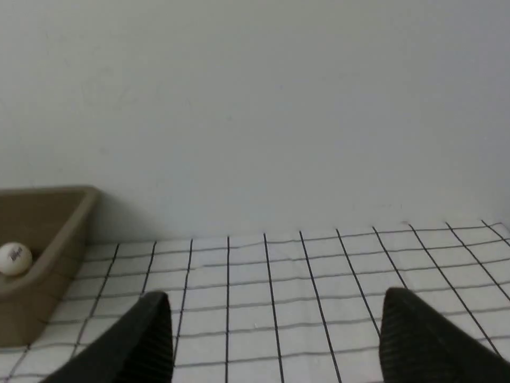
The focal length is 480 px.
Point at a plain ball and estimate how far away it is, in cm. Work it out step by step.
Pixel: (12, 256)
Opposite edges: (13, 242), (13, 275)
Span in pixels = 275 − 242 = 33 px
Real span ≈ 3.9 cm
Distance from the camera = focal length × real span / span in pixels = 480 × 3.9 / 33 = 56.7 cm
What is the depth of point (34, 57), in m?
0.54
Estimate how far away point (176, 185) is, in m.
0.62
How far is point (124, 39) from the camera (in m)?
0.54
